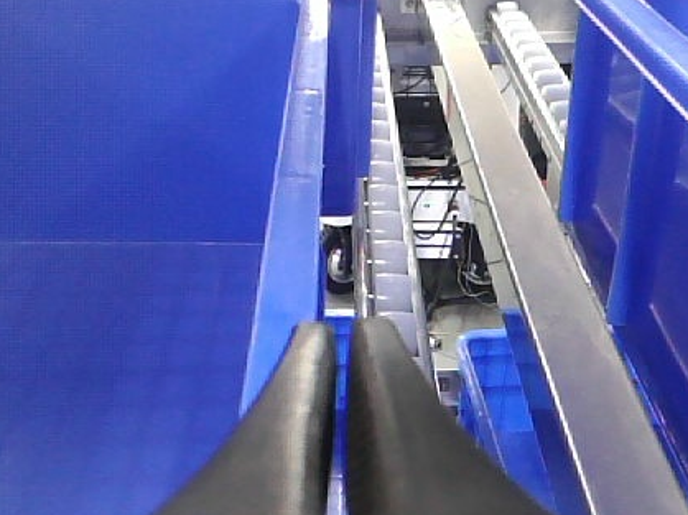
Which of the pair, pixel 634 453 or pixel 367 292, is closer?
pixel 634 453

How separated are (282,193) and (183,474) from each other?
0.509ft

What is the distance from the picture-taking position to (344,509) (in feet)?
0.37

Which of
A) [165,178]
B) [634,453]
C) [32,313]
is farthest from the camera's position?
[165,178]

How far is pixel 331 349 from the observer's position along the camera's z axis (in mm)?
107

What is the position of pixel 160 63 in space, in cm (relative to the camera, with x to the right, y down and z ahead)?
(-10.0, -10.5, 42.9)

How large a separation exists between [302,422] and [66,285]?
1.304ft

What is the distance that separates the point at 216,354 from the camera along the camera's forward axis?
0.41m

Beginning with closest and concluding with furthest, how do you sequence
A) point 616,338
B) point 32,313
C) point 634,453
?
point 634,453, point 616,338, point 32,313

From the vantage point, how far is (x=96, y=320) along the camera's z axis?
0.43 metres

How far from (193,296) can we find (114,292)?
0.04 m

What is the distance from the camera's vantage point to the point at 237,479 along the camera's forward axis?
0.255 ft

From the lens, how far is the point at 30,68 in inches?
16.95

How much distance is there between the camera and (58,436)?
14.44 inches

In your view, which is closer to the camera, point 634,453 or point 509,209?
point 634,453

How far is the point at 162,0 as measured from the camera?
413mm

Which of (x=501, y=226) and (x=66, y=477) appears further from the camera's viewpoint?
(x=501, y=226)

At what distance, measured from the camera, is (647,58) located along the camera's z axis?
324 millimetres

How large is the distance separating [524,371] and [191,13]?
0.25 meters

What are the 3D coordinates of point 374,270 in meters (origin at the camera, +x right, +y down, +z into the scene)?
(0.018, 0.008, 0.500)

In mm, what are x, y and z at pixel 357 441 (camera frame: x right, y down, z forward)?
(2, 21, 98)

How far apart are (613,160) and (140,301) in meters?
0.27

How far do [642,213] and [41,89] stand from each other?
0.32 meters
